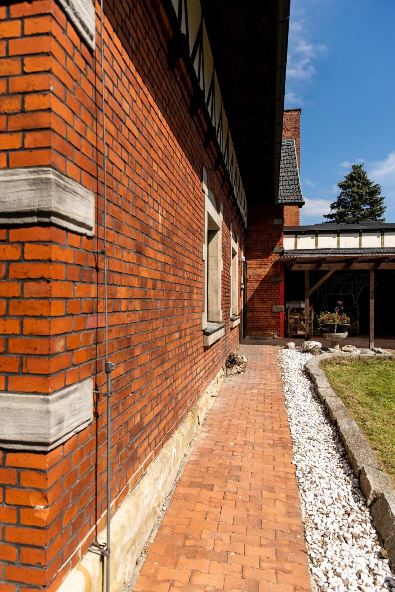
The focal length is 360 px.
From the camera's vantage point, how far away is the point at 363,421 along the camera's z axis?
434 cm

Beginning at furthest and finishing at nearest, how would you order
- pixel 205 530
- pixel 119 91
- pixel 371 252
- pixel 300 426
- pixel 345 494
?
pixel 371 252 > pixel 300 426 > pixel 345 494 > pixel 205 530 > pixel 119 91

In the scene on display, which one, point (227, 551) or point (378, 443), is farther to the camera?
point (378, 443)

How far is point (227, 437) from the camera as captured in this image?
3.98 meters

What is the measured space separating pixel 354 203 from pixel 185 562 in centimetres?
4355

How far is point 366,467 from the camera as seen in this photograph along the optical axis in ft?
9.87

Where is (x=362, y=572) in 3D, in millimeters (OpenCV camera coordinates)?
(970, 1626, 2100)

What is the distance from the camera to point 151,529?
238 centimetres

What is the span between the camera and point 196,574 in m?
2.05

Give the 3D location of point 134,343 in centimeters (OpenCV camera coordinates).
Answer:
(-39, 29, 219)

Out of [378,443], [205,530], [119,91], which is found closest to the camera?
[119,91]

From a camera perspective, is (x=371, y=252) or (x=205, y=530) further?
(x=371, y=252)

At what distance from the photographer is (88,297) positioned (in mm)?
1617

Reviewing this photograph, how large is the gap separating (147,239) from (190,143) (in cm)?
180

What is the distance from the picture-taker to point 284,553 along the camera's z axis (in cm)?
226

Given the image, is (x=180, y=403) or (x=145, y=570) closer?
(x=145, y=570)

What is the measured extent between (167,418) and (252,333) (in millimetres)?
9437

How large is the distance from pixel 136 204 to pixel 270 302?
10.2 metres

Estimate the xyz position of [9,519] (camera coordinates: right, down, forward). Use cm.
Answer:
(-70, 83, 133)

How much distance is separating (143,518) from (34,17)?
2590mm

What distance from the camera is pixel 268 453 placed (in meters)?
3.66

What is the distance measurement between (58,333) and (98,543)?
107 centimetres

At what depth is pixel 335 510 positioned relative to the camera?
108 inches
